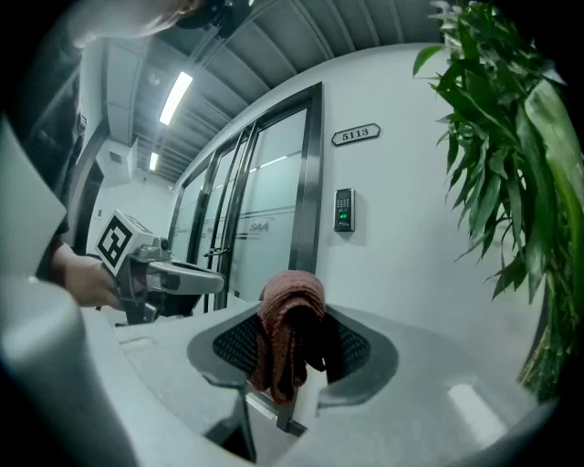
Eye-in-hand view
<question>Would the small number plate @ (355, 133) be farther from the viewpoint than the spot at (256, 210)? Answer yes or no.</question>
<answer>No.</answer>
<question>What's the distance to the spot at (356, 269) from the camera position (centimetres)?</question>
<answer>50.4 cm.</answer>
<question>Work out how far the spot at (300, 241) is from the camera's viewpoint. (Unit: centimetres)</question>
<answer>63.7 cm.</answer>
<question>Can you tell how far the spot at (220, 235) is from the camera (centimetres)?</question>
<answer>114.5 cm.</answer>
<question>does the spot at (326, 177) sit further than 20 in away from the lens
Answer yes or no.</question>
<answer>Yes.</answer>
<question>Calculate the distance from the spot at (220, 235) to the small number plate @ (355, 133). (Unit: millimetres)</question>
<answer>1251 mm.</answer>
